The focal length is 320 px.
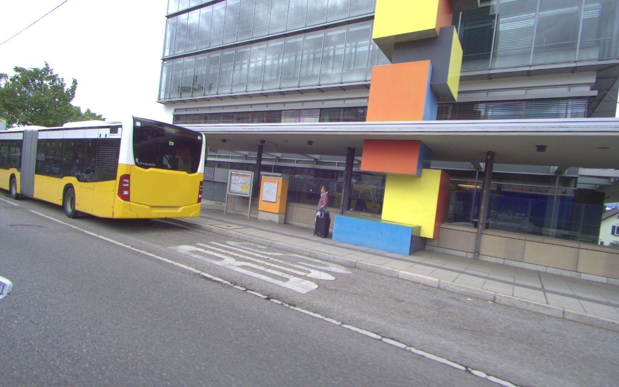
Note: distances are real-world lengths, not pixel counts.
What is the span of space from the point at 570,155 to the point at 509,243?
277 cm

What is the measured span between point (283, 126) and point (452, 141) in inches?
231

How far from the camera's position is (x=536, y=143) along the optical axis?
7.86 meters

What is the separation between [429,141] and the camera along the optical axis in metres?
9.14

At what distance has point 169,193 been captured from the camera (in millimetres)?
9268

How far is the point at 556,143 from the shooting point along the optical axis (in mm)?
7620

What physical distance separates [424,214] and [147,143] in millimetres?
8180

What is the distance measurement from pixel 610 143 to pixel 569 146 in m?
0.76

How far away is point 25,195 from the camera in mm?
12856

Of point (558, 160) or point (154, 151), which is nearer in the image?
point (154, 151)

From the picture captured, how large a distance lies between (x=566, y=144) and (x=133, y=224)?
12.3 m

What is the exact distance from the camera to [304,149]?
46.9ft

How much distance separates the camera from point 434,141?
358 inches

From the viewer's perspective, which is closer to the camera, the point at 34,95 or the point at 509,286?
the point at 509,286

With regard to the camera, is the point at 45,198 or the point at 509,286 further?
the point at 45,198

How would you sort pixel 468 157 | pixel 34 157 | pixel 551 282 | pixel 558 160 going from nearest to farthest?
pixel 551 282 → pixel 558 160 → pixel 468 157 → pixel 34 157

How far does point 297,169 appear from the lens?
1809 cm

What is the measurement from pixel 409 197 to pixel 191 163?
22.5ft

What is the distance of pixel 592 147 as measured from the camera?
24.8ft

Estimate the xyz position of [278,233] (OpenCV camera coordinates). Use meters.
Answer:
(-1.06, 0.99, 10.27)

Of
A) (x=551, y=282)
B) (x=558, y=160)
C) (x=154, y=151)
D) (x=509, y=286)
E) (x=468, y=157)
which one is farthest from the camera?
(x=468, y=157)

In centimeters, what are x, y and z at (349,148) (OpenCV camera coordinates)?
(147, -196, 1201)

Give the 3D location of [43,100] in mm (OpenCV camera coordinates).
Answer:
(-16511, -6055, 19597)
